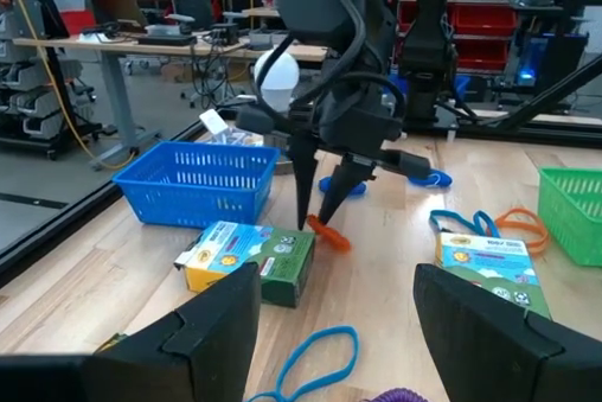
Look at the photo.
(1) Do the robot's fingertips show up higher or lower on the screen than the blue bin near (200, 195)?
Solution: Lower.
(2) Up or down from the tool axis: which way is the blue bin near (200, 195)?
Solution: Down.
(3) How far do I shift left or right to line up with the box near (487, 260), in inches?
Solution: Right by 6 inches.
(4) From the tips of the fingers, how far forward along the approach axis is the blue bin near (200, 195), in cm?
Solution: 26 centimeters.
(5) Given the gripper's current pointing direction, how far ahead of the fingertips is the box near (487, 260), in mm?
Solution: 191 millimeters.
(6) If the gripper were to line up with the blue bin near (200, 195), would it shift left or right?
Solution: Left.
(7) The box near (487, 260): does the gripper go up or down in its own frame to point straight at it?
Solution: Down.
